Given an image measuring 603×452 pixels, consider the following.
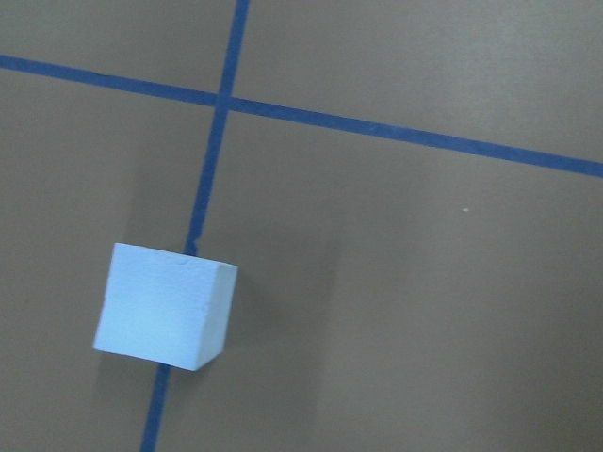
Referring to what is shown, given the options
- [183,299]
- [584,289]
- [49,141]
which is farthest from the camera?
[49,141]

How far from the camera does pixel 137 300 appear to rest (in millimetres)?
236

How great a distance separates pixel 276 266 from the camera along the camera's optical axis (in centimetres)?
29.9

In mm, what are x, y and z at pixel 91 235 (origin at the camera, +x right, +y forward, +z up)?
(-149, 308, -8)

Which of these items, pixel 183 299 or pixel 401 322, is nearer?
pixel 183 299

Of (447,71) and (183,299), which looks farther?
(447,71)

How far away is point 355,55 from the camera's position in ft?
1.024

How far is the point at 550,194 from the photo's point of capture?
0.295 m

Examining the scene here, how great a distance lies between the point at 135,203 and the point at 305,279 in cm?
13.2

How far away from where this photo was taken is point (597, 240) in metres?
0.290

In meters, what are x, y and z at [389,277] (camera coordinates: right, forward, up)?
(0.060, 0.294, -0.036)

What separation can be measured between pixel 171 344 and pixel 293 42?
0.222 meters

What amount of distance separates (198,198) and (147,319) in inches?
3.98

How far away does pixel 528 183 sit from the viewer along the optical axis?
0.972 ft

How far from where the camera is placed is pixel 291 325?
29.4 centimetres

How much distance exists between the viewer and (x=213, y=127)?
312 mm

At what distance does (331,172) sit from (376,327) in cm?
11.0

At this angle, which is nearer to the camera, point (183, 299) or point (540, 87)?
point (183, 299)

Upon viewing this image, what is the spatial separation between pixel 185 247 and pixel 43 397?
142 millimetres

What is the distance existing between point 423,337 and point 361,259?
0.216ft

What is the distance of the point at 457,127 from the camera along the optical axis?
0.303 metres

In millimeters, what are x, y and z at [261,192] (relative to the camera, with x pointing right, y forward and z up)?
(-28, 305, 22)

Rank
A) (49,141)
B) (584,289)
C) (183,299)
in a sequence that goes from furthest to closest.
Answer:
(49,141)
(584,289)
(183,299)
